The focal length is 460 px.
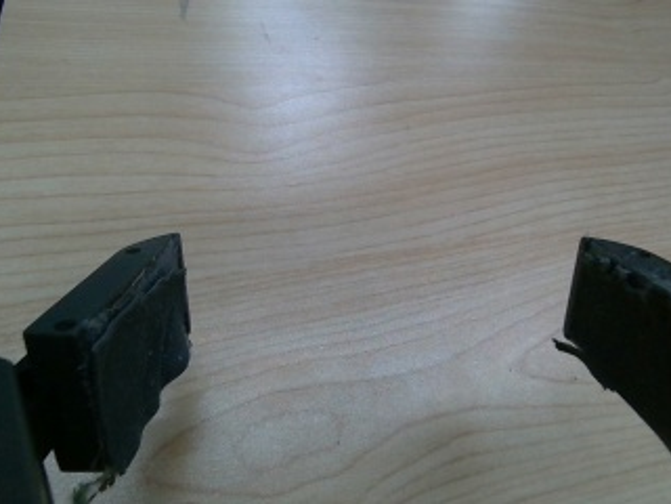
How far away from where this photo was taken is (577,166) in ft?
0.61

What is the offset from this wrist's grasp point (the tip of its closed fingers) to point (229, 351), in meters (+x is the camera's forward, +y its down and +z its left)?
(0.001, 0.018, 0.035)

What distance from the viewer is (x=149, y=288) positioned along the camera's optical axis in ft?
0.25

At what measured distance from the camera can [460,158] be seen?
0.17 meters

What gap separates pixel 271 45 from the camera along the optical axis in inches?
7.89

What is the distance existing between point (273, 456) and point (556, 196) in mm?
137

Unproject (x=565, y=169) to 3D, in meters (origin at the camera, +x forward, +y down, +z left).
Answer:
(0.183, -0.033, -0.092)

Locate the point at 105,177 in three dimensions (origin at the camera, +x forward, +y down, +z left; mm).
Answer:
(141, -23, 72)

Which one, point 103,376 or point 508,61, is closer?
point 103,376

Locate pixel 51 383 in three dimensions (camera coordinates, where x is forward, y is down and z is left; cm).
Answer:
(6.1, 1.8, 3.9)

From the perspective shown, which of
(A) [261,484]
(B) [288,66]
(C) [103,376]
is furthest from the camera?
(B) [288,66]

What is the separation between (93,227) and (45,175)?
0.03m

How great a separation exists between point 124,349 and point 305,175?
0.10 m

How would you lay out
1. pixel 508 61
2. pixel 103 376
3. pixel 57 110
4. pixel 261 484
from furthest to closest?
pixel 508 61 > pixel 57 110 > pixel 261 484 > pixel 103 376

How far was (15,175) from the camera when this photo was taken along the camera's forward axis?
5.33 inches

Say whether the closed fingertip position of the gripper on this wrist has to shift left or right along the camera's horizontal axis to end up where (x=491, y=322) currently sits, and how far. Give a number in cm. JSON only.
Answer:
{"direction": "right", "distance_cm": 3.7}

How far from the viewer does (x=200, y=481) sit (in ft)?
0.32

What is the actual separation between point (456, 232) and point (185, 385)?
96mm

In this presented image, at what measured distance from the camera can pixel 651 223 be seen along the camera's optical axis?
17.2 cm

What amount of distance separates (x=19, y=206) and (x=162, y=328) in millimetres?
81

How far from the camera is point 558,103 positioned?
0.21m

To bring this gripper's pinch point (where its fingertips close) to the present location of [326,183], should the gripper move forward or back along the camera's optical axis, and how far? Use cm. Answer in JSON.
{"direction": "forward", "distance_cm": 4.1}

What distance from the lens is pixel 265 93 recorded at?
0.18m

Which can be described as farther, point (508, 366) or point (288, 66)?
point (288, 66)

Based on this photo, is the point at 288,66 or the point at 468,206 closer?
the point at 468,206

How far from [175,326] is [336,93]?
131mm

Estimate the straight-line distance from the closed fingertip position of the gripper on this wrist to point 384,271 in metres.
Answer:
0.03
